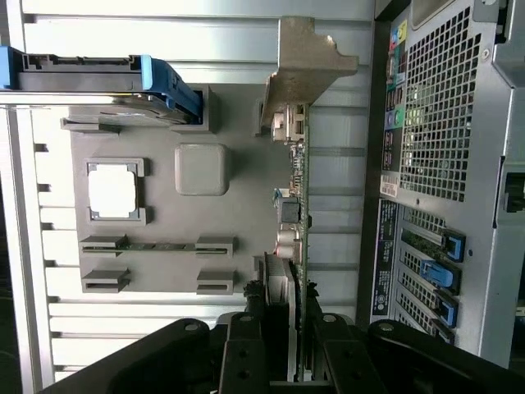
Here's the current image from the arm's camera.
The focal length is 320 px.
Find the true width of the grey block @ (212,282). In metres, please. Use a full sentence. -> The breadth of the grey block @ (212,282) is about 0.024 metres.
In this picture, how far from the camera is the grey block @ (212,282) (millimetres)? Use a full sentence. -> From where the picture was taken, the grey block @ (212,282) is about 310 millimetres away.
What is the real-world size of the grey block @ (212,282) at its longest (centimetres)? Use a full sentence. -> End to end, the grey block @ (212,282) spans about 3.5 centimetres.
